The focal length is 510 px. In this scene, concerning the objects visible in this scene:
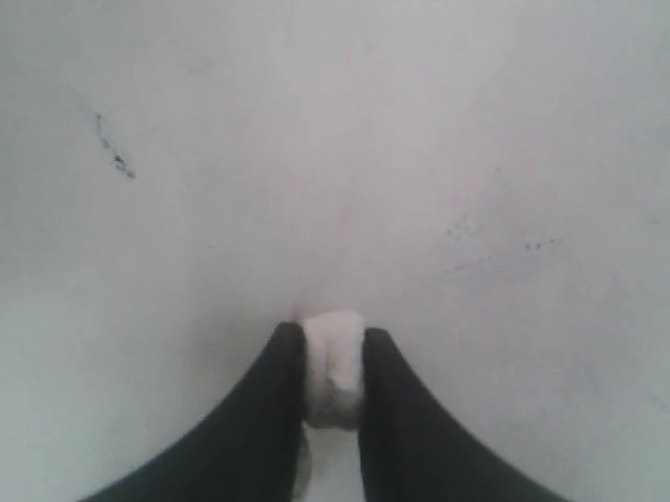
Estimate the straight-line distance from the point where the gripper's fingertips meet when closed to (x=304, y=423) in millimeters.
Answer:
16

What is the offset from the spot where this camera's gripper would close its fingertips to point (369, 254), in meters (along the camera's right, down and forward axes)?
(0.009, -0.026, 0.002)

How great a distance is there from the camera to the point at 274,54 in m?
0.118

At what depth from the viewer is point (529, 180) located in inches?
4.77

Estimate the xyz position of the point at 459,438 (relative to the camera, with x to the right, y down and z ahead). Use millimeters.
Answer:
(18, 31, 76)

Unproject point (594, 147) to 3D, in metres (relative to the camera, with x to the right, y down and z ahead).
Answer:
(0.060, -0.019, 0.121)

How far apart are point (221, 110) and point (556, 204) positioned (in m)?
0.081

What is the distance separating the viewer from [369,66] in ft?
0.388

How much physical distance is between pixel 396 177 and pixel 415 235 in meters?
0.015

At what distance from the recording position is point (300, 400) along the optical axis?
0.104 m

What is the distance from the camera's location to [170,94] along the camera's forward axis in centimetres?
11.8

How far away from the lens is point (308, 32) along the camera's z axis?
0.117 meters

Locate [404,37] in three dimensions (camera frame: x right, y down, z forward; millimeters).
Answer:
(16, -44, 118)

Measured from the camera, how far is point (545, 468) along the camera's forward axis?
12.8 cm

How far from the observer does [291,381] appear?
0.092m

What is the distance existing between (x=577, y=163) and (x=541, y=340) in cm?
4.3

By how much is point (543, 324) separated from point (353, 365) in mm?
48

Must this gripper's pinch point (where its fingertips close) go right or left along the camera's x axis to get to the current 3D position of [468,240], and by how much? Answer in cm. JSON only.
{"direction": "right", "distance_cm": 3.2}

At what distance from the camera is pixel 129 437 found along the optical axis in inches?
4.95

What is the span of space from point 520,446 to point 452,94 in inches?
3.40

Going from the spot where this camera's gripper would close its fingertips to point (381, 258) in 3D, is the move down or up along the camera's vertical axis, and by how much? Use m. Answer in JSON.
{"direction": "up", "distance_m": 0.025}

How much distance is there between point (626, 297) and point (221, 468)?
0.340ft
